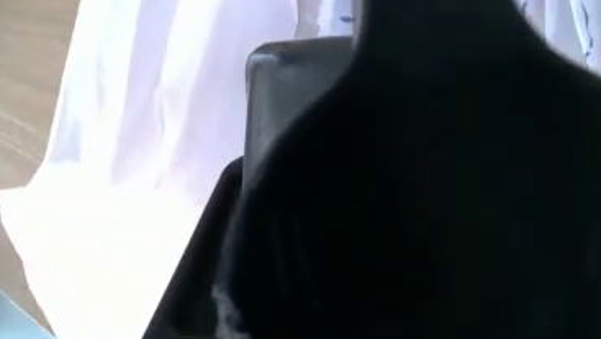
**How far off is the point at (161,162) from whoever took this picture? Measure in inches.**
11.0

**How far off is the point at (18,153) from whoever took this picture? Measure in inches.**
16.1

**How far off is the point at (331,10) from whoever took this picture? Measure in inches.**
11.4

**How far off is the point at (154,64) from whoever took this picture? Measure in inches.**
10.9

**How far off is the point at (110,203) from whoever took this picture? Measure in inches.**
10.3

**How far off is the point at (143,64) from whoever took this picture? Measure in inches.**
10.8

**how far is it the point at (161,162) to the point at (18,153)
Measure in inches.**
7.6

